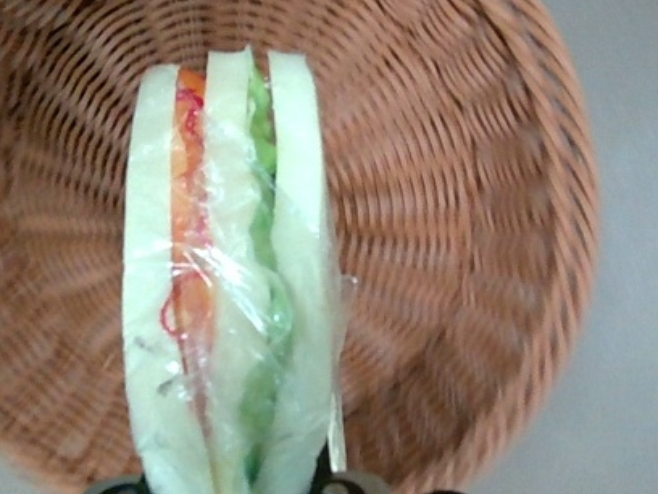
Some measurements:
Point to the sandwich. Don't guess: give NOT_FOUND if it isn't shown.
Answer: (233, 328)
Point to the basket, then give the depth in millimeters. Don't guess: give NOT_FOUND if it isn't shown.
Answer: (455, 150), 268 mm
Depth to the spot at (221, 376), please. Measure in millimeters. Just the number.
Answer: 121
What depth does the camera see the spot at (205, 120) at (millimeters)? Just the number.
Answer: 131
